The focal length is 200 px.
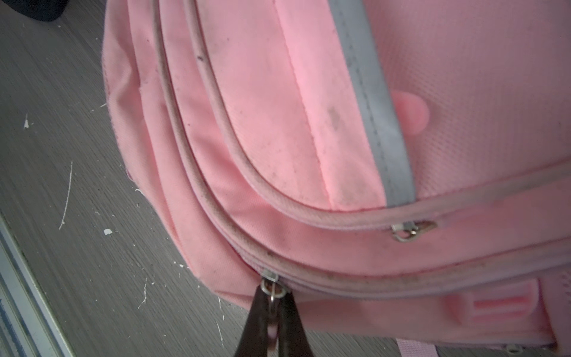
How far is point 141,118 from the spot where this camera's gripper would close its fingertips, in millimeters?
119

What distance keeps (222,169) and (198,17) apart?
0.209 feet

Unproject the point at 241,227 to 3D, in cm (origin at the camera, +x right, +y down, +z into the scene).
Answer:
(-1.4, 1.8, 8.1)

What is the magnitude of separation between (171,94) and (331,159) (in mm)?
84

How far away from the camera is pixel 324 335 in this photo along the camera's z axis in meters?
0.17

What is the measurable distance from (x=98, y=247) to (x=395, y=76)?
0.31 m

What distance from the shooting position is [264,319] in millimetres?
71

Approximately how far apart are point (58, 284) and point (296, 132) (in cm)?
34.7

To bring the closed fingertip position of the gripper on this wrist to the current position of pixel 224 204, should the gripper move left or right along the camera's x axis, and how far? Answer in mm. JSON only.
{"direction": "left", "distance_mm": 20}

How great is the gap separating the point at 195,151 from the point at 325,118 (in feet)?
0.19

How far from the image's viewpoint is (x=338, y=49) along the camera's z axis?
0.203 ft

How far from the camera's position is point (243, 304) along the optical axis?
0.320 ft

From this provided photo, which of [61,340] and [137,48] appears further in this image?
[61,340]

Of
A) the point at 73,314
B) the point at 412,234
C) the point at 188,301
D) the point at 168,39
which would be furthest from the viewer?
the point at 73,314

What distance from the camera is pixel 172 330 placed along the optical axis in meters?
0.20

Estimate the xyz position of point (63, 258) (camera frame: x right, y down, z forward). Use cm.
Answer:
(-25.7, 9.0, 24.2)

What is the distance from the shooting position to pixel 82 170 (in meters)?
0.24

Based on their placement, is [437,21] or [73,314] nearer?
[437,21]

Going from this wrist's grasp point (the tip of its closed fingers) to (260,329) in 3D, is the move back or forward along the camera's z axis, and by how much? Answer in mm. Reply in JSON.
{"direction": "back", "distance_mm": 29}

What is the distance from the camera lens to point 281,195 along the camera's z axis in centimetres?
7.0

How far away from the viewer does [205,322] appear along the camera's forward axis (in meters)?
0.20

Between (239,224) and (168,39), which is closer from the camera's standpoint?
(239,224)

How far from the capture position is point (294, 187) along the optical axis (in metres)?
0.07

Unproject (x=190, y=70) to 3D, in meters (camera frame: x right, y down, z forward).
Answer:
(-0.039, -0.047, 0.093)

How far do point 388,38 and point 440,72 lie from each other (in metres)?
0.02

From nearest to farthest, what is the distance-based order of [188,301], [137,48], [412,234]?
[412,234] < [137,48] < [188,301]

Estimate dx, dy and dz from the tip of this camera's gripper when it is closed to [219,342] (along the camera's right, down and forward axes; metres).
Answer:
(-0.052, 0.095, 0.096)
